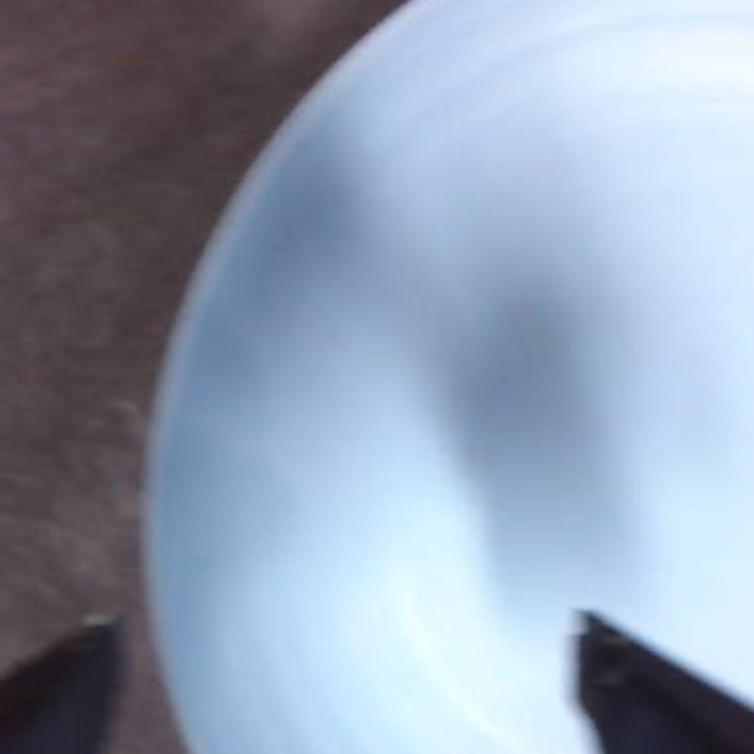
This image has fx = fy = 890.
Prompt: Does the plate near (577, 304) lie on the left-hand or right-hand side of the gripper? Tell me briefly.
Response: Going by the photo, right.

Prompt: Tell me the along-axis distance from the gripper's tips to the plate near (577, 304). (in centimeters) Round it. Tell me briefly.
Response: Still 6 centimetres.

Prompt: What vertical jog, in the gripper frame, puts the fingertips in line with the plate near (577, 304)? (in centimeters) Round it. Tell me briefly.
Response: You'd move 4 centimetres up.

